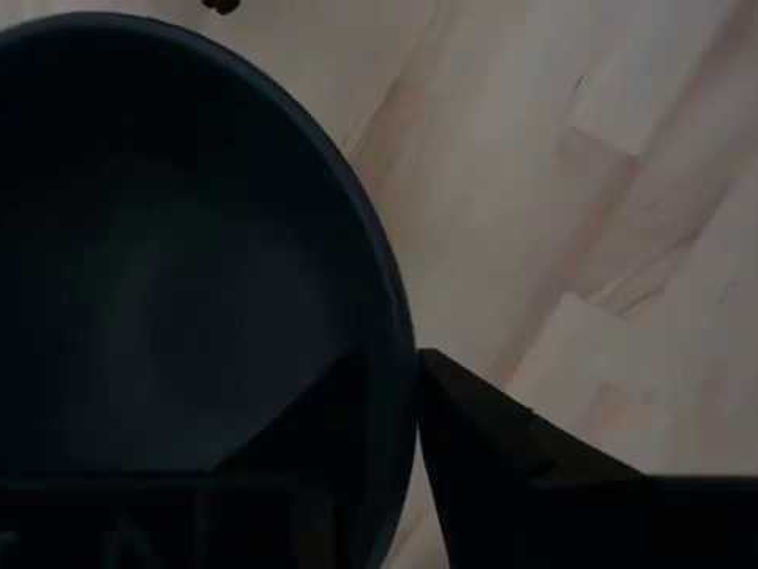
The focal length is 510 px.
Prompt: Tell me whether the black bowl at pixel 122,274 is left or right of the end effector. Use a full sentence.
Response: To line up with the black bowl at pixel 122,274, the gripper must shift left.

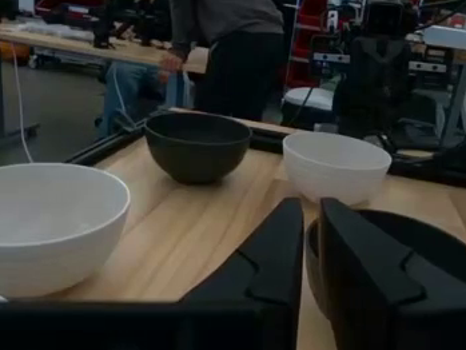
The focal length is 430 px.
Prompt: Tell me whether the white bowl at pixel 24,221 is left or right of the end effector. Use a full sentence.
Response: To line up with the white bowl at pixel 24,221, the gripper must shift left.

